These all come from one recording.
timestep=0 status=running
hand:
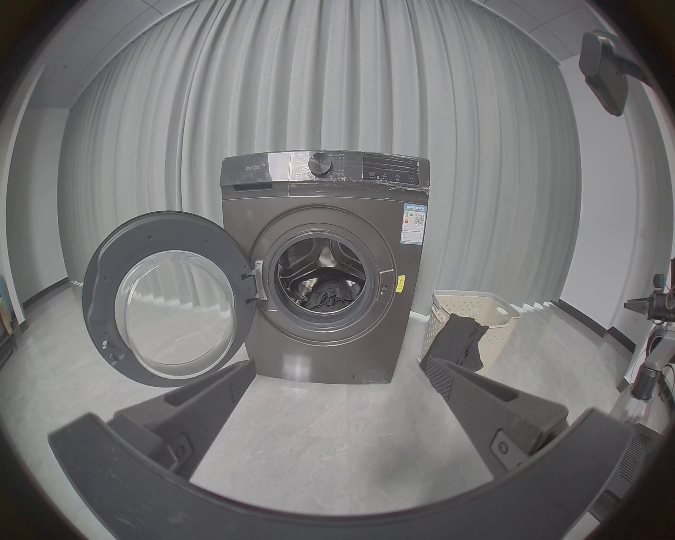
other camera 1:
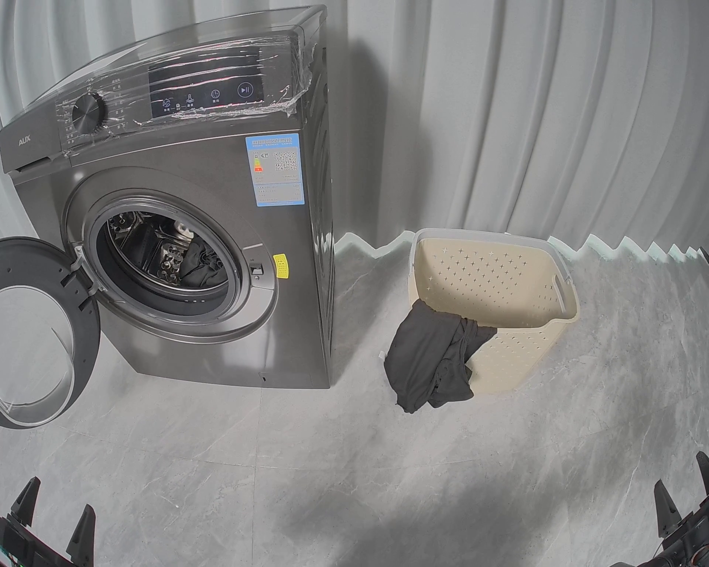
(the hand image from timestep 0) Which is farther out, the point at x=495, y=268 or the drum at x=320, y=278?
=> I'd go with the point at x=495, y=268.
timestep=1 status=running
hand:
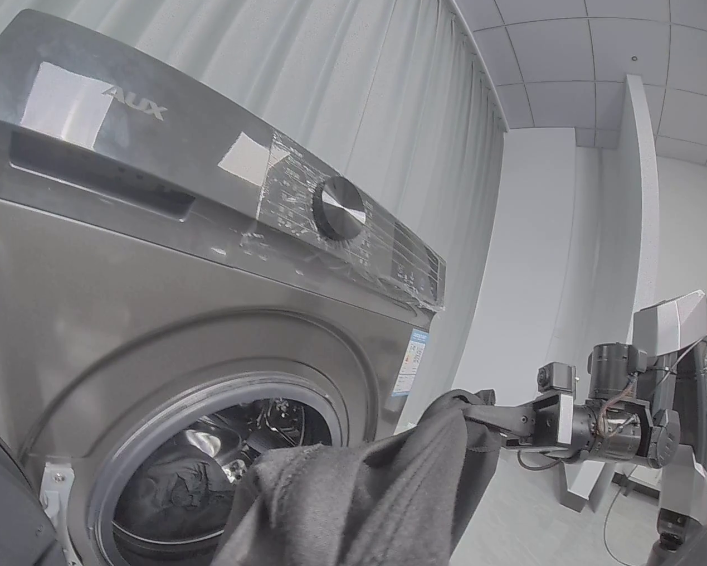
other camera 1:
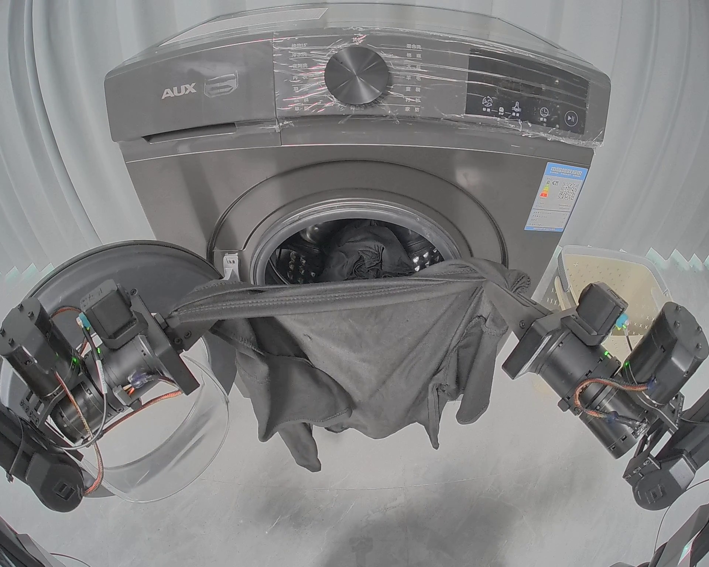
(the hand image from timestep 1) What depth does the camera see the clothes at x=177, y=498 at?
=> Looks like 36.0 cm.
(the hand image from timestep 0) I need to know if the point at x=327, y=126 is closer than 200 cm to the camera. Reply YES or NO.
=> YES
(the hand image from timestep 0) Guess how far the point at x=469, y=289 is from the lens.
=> 116.5 cm.
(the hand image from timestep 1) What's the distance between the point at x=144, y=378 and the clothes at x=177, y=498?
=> That's roughly 37.8 cm.
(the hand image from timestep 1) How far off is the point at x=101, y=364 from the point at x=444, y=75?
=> Roughly 214.8 cm.
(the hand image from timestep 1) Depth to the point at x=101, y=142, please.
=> Approximately 12.4 cm.
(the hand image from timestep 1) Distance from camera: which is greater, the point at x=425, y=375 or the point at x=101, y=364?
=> The point at x=425, y=375 is the more distant one.
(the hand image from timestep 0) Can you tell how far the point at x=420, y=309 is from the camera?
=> 122.7 cm, roughly.
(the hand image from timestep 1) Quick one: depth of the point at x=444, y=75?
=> Roughly 161.5 cm from the viewpoint.
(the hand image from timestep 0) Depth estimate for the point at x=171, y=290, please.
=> The depth is 33.6 cm.
